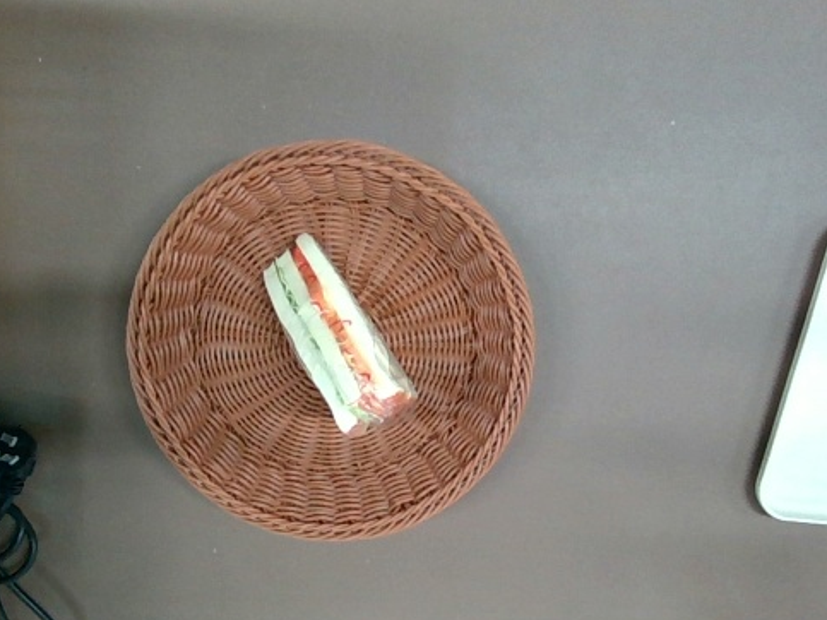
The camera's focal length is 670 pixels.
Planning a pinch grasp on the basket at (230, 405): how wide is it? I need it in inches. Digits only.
11.4
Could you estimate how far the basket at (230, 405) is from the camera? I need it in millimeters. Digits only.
531
